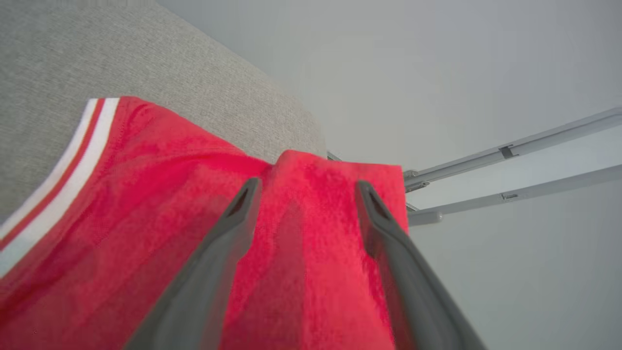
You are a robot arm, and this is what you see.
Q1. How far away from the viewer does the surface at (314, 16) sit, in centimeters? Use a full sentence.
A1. Measured from the camera, the surface at (314, 16) is 45.3 cm away.

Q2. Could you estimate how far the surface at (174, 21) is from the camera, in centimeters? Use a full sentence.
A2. From the viewpoint of this photo, the surface at (174, 21) is 22.4 cm away.

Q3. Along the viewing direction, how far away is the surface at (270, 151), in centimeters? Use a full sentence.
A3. The distance between the lens and the surface at (270, 151) is 24.7 cm.

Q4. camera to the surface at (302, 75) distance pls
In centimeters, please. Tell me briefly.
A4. The surface at (302, 75) is at a depth of 56.5 cm.

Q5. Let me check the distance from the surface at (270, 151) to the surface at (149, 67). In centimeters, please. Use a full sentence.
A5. The actual distance between the surface at (270, 151) and the surface at (149, 67) is close to 12.3 cm.

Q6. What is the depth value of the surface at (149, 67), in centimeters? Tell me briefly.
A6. The depth at the surface at (149, 67) is 18.4 cm.

